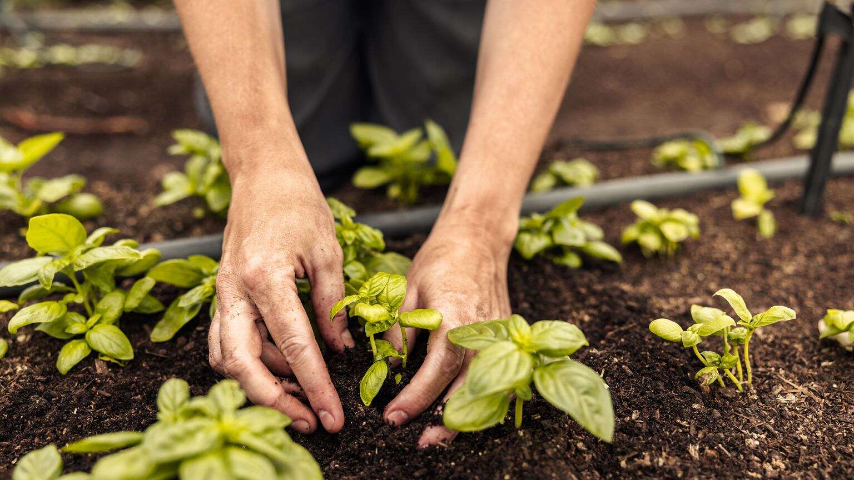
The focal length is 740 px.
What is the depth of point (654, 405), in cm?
50.9
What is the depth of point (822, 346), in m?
0.586
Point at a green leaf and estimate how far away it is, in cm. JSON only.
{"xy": [577, 395], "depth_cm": 40.6}
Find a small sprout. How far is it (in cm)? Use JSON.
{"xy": [522, 367], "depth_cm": 40.7}
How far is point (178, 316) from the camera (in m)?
0.565
